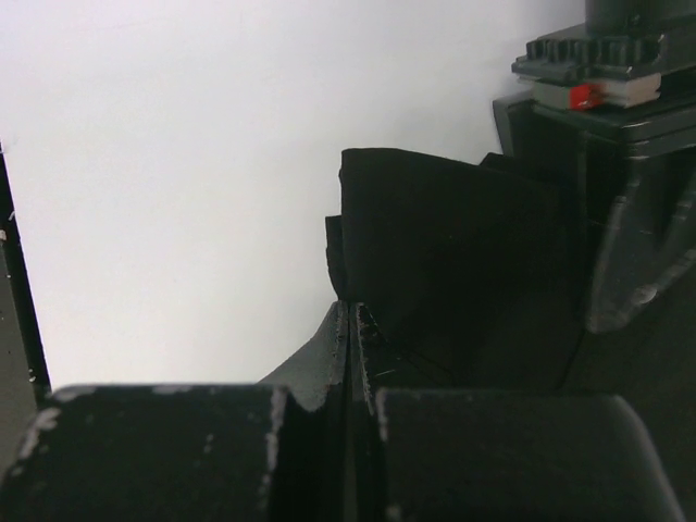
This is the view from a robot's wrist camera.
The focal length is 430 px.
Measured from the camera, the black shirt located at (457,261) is 20.2 cm away.
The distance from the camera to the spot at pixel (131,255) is 23.0 cm.
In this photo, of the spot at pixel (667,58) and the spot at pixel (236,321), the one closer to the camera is the spot at pixel (667,58).
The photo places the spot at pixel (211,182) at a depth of 22.7 cm.
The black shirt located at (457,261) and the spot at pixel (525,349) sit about 5.4 cm from each other.
